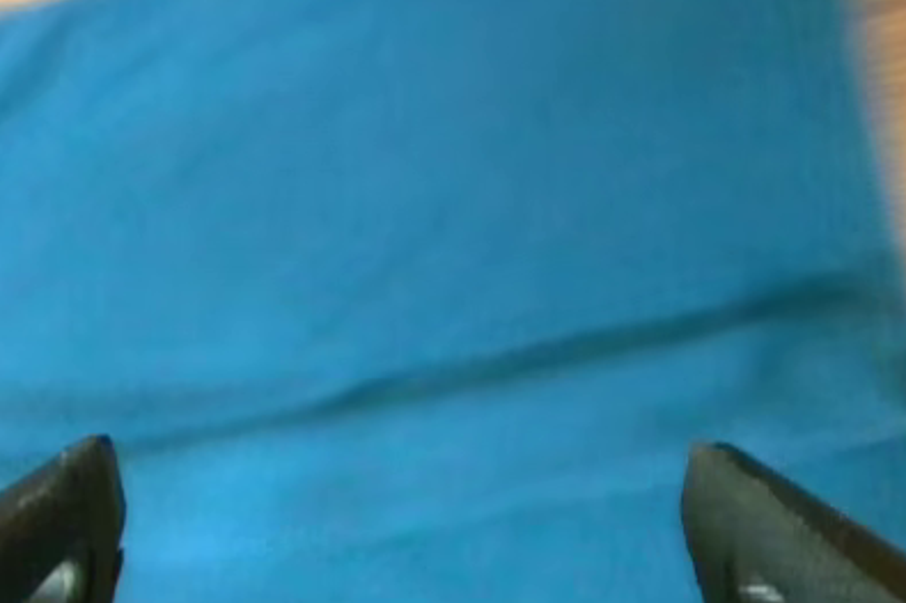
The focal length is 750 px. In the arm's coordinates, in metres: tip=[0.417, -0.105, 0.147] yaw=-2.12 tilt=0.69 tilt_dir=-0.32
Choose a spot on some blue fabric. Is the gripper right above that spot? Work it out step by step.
Blue fabric: pixel (377, 212)
Where the gripper would land: (506, 423)
Error right in the picture ~ -0.046 m
Error up in the picture ~ 0.073 m
Picture right, in the arm's axes = (cos(yaw), sin(yaw)) = (cos(-2.12), sin(-2.12)) = (-0.522, -0.853)
Picture up, in the arm's axes = (-sin(yaw), cos(yaw)) = (0.853, -0.522)
Move = error right * picture right + error up * picture up = -0.046 * (-0.522, -0.853) + 0.073 * (0.853, -0.522) = (0.086, 0.001) m
Target = tip + move = (0.417, -0.105) + (0.086, 0.001) = (0.503, -0.104) m
Distance to move = sqrt(0.086**2 + 0.001**2) = 0.086 m
Lined up (within 0.02 m)? 0.086 >= 0.02, so no
